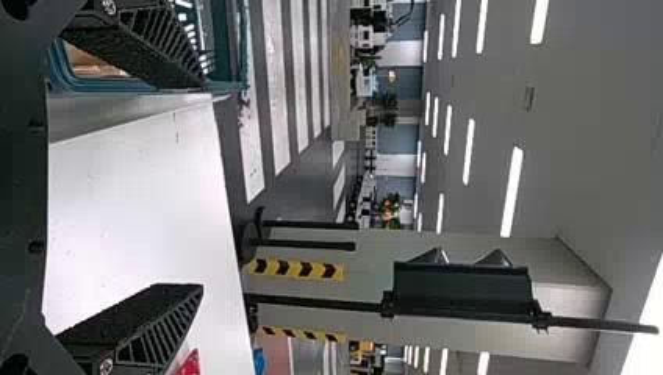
Estimate the camera's range to the spot at [616, 313]. Roughly is fine. Answer in a sentence.

In camera coordinates, the spot at [616, 313] has a depth of 2.3 meters.

Which one is deeper in the image, the spot at [100, 300] or the spot at [469, 117]? Answer in a sentence.

Between the spot at [469, 117] and the spot at [100, 300], the object deeper in the scene is the spot at [469, 117].

Give the depth of the spot at [544, 63] relative to the camera. Roughly is fine. Answer in a sentence.

The spot at [544, 63] appears at a camera distance of 3.4 meters.

In this photo, does the spot at [640, 125] lie less than 3 meters from the point the shot was taken from?

Yes

Okay, how far behind the spot at [60, 161] does the spot at [215, 275] sit? Roughly is fine. Answer in a sentence.

Relative to the camera, the spot at [215, 275] is deeper than the spot at [60, 161] by 0.4 meters.

Give me the direct distance from the spot at [215, 275] to the spot at [100, 300]. Roughly is fine. Answer in a sentence.

The spot at [100, 300] lies at a distance from the spot at [215, 275] of about 0.3 meters.

How distant is the spot at [469, 117] from the spot at [60, 161]? Roughly is fine. Answer in a sentence.

The spot at [469, 117] lies at a distance from the spot at [60, 161] of about 6.8 meters.

